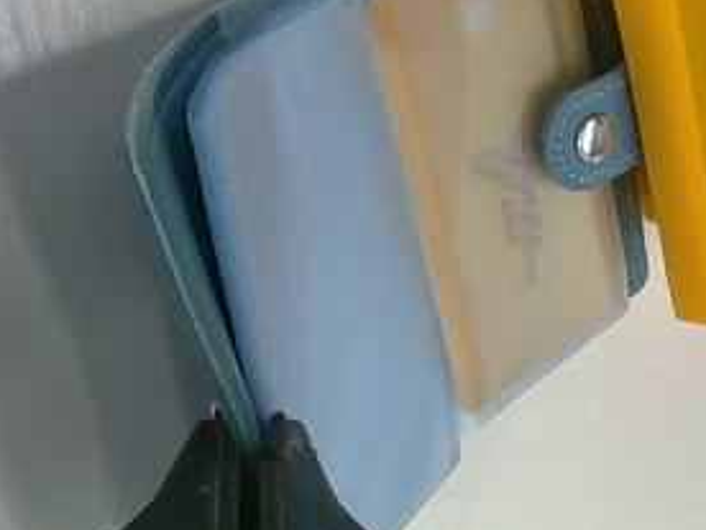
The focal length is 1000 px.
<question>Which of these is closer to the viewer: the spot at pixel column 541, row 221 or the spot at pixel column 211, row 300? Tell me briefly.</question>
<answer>The spot at pixel column 211, row 300 sits closer.</answer>
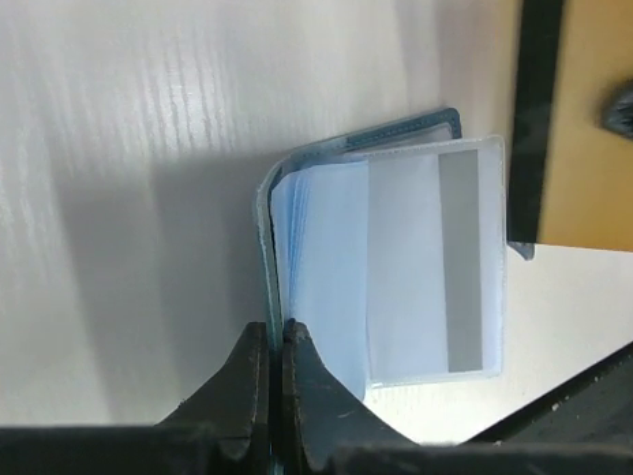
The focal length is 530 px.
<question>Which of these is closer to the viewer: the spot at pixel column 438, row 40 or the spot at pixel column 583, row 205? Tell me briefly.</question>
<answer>The spot at pixel column 583, row 205 sits closer.</answer>
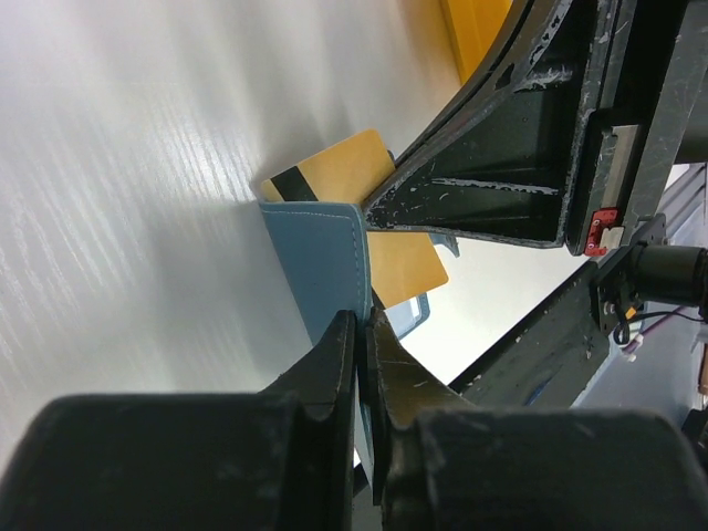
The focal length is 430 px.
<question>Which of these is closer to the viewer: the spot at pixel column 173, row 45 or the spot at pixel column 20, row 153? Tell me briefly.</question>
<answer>The spot at pixel column 20, row 153 sits closer.</answer>
